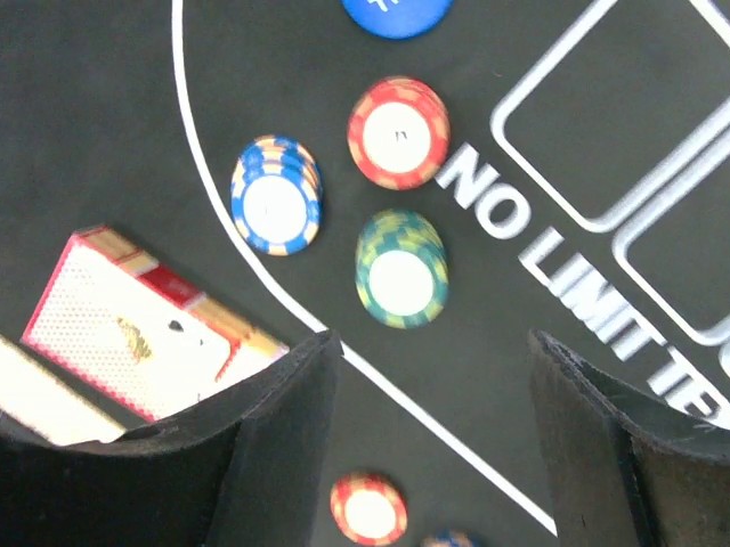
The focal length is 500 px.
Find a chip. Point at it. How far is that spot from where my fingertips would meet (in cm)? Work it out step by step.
Where the fingertips would meet: pixel (429, 368), depth ≈ 14.8 cm
Chip: pixel (367, 506), depth ≈ 26.7 cm
Forward = object depth − fingertip depth = 26.7 − 14.8 = 11.9 cm
Right of the fingertips ≈ -3.5 cm
Down from the fingertips ≈ 9.7 cm
Straight-line distance = √(forward² + right² + down²) = √(11.9² + (-3.5)² + 9.7²) = 15.7 cm
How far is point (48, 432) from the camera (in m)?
0.28
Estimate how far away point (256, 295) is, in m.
0.24
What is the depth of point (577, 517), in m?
0.10
